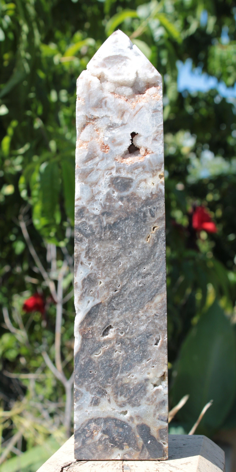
Let me know the length of the polished crystal tower. I need it in cm. A rough figure will do.
Taking its longest dimension, the polished crystal tower measures about 23 cm.
Along the viewing direction, how far away is the polished crystal tower in cm? A rough figure will do.
Along the camera's viewing axis, the polished crystal tower is 29 cm out.
Could a parallel gripper set to 10 cm close around the polished crystal tower?
Yes
